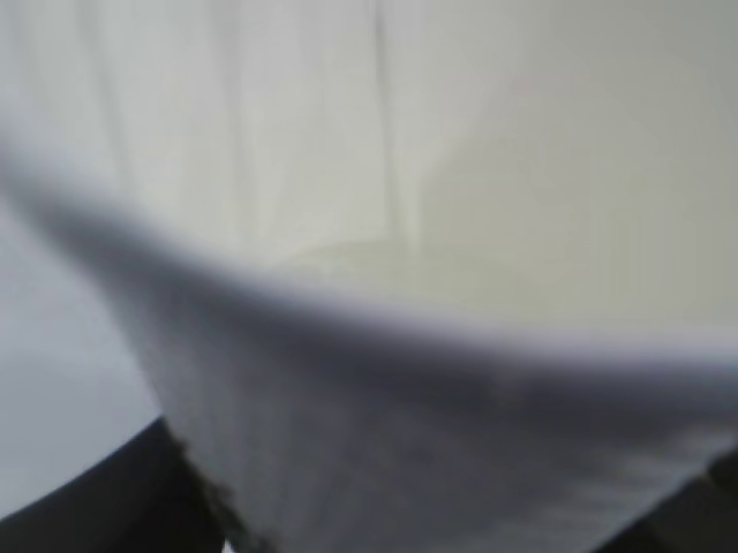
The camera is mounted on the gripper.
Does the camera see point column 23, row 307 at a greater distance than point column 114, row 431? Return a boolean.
True

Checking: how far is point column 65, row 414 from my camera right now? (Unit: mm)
About 326 millimetres.

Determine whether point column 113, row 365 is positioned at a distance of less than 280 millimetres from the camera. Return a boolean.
False

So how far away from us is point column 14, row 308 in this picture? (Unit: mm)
About 378 millimetres.

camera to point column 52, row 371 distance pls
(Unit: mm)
About 346 millimetres.

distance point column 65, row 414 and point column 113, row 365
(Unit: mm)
About 41 millimetres.

